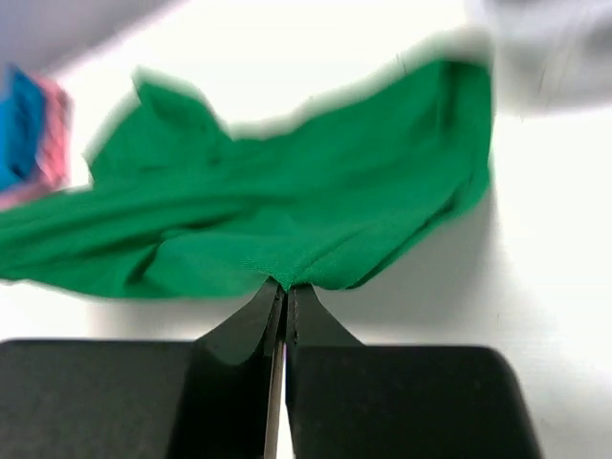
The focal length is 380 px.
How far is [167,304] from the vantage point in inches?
19.00

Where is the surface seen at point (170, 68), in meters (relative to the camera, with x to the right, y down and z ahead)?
(-0.201, -0.248, 0.552)

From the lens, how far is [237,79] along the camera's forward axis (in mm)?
485

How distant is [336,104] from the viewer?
40.6 centimetres

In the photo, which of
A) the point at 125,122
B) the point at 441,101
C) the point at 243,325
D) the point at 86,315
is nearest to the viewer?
the point at 243,325

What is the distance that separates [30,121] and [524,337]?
758 millimetres

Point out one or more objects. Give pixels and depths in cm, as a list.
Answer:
- cloth [286, 221]: 33.8 cm

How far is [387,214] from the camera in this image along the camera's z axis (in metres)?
0.31

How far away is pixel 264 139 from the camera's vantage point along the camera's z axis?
426 millimetres

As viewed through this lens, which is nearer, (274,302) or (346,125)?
(274,302)

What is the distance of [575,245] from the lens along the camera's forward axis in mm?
291

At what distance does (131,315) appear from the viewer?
512mm

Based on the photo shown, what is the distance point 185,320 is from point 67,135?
0.44 m

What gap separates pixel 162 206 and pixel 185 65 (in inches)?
11.27

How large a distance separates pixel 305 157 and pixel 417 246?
0.465 ft

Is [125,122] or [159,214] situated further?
[125,122]

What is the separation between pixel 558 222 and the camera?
0.30 metres

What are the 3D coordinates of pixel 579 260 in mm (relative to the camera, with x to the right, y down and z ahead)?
(213, 20, 288)
